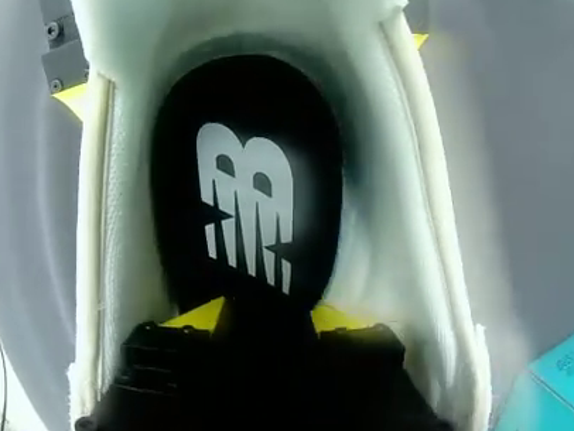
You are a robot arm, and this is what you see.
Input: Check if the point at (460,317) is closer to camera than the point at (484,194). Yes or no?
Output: yes
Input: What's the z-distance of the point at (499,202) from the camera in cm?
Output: ~13.4 cm
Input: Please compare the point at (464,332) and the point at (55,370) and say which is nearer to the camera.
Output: the point at (464,332)
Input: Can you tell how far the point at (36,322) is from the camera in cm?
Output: ~13.9 cm
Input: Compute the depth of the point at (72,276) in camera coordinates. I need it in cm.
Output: ~13.5 cm
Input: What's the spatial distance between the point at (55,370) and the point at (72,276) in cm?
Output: ~9.0 cm
